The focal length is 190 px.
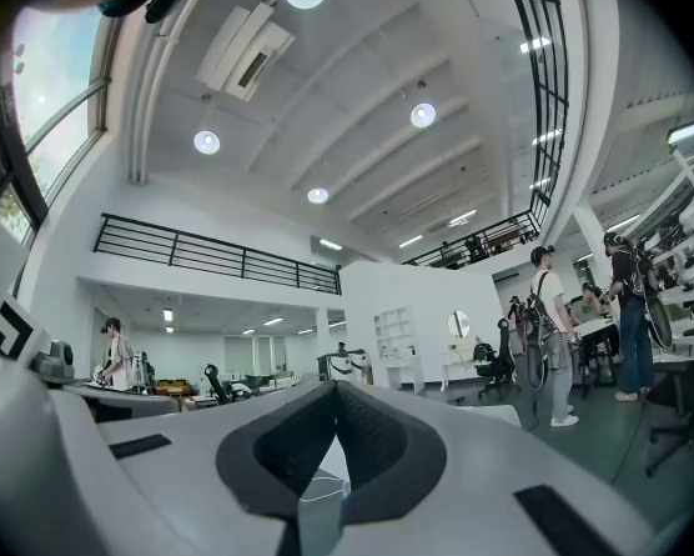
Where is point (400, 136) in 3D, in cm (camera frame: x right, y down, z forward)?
(136.0, -359.9, 414.6)

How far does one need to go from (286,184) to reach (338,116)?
2.363 m

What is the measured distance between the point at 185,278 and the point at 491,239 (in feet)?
23.123

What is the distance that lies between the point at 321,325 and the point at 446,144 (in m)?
6.029

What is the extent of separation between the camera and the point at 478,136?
13.252 feet

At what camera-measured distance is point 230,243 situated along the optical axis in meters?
3.511

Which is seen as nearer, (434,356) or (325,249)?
(434,356)

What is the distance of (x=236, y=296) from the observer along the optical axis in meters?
3.247

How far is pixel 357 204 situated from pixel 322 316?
4072mm

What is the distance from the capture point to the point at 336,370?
363.3 centimetres

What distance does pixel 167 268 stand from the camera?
2434 millimetres

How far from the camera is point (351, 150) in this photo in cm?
453.1

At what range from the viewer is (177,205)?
3.057m

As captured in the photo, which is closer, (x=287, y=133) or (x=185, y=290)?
(x=185, y=290)

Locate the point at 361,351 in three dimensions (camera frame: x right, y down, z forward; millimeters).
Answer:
(348, 1742, 4258)

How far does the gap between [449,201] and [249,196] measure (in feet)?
21.942

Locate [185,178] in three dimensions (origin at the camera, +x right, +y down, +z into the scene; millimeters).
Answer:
(-3652, -2352, 3230)

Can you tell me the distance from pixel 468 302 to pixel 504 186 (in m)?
4.229

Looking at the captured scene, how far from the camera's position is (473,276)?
131.55 inches

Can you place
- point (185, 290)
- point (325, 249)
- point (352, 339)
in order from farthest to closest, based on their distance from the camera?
point (325, 249)
point (352, 339)
point (185, 290)

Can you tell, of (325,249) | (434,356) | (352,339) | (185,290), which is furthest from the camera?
(325,249)

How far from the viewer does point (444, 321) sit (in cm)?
350.2
